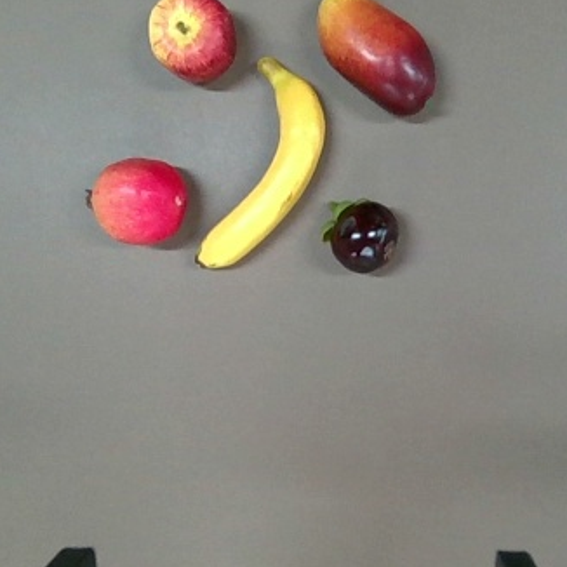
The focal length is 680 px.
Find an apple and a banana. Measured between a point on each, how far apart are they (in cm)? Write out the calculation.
Apple: at (190, 28), depth ≈ 54.1 cm
Banana: at (237, 235), depth ≈ 58.7 cm
Gap in the image plane ≈ 16.4 cm
Depth gap = 58.7 − 54.1 = 4.6 cm
Total distance = √(gap in the image plane² + depth gap²) = √(16.4² + 4.6²) = 17.0 cm
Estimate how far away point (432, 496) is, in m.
0.644
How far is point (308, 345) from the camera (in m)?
0.633
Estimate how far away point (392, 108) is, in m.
0.563
